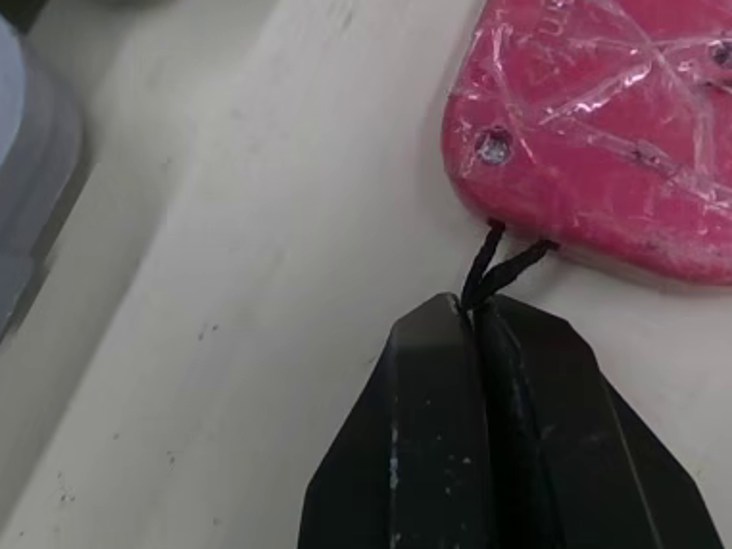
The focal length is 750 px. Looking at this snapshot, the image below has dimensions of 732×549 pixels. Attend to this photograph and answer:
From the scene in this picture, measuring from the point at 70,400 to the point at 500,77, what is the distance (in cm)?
7.3

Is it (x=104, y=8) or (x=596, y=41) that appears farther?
(x=104, y=8)

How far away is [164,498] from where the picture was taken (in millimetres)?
105

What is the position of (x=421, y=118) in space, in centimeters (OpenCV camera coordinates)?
(0.8, -2.2, 10.6)

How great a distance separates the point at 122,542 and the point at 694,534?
0.077 metres

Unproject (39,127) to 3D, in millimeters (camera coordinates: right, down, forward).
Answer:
(-41, -19, 97)

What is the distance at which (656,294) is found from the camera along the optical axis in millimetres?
97

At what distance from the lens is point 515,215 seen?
91 mm

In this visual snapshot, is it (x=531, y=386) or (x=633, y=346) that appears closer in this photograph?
(x=531, y=386)

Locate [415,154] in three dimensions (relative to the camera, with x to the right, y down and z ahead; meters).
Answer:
(0.007, -0.017, 0.105)

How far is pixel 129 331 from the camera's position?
108mm

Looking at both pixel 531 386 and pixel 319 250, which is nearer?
pixel 531 386

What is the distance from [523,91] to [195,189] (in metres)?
0.048

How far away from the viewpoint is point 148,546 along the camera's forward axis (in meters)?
0.104

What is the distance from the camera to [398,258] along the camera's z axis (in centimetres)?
10.3

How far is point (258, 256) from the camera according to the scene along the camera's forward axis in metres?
0.106

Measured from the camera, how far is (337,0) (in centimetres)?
11.0

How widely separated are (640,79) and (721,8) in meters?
0.014

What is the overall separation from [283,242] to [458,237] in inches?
0.96

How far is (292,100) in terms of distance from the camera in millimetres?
108
